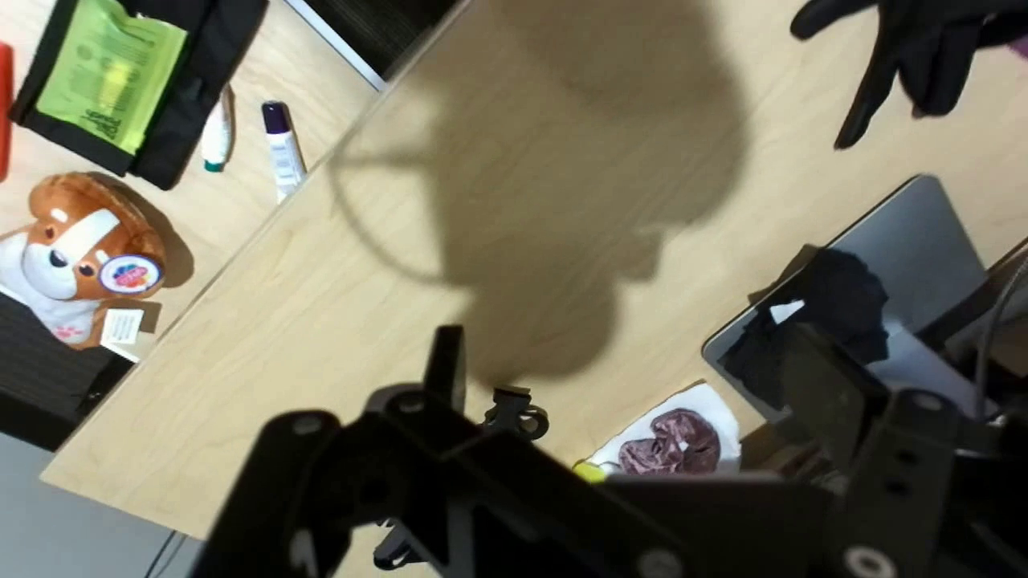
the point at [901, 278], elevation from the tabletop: 17mm
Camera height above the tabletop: 405mm
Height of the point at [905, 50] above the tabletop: 31mm
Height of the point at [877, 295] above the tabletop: 19mm
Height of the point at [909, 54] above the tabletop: 32mm
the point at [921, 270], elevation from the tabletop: 18mm
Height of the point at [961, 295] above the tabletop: 23mm
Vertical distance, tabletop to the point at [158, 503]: 0mm
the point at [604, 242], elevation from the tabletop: 0mm
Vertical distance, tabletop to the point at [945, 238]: 16mm
